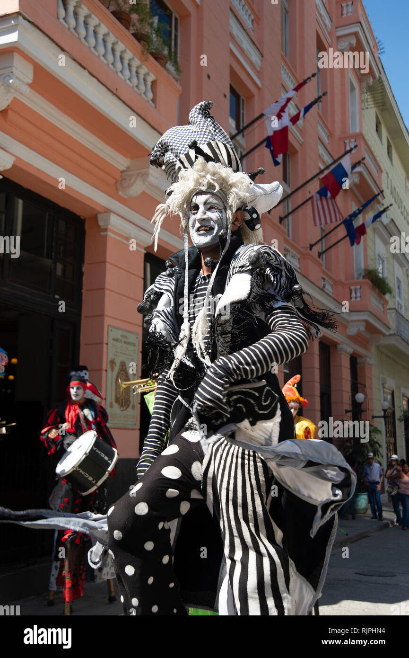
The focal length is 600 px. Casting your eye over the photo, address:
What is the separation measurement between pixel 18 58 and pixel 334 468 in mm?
5200

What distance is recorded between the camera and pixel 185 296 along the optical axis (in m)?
2.64

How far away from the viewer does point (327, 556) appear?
216 cm

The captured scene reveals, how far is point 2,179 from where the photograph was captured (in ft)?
21.5

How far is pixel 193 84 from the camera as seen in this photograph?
34.0 ft

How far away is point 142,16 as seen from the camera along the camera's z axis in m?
7.79

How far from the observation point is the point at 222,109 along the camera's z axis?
36.8 feet

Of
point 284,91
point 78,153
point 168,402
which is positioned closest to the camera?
point 168,402

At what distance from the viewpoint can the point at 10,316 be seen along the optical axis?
349 inches

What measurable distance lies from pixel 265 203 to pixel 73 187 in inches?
192

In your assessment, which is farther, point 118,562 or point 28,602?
point 28,602

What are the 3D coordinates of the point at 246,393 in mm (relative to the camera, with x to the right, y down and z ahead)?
(156, 242, 2262)

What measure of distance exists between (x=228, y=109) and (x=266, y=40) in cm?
356

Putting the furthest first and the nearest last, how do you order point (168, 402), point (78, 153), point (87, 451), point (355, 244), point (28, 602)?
point (355, 244), point (78, 153), point (28, 602), point (87, 451), point (168, 402)

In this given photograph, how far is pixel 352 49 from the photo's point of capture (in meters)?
21.4

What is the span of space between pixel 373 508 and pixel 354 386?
6259 millimetres

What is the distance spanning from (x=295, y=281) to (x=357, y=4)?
22.0 m

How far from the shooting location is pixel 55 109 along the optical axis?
6617 mm

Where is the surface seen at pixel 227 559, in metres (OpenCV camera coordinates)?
(0.08, 0.83, 2.16)

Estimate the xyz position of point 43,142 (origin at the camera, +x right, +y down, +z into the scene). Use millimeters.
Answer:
(-1826, -2107, 6820)

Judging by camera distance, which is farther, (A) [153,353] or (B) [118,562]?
(A) [153,353]

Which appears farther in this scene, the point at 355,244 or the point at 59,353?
the point at 355,244

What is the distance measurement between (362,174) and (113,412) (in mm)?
15827
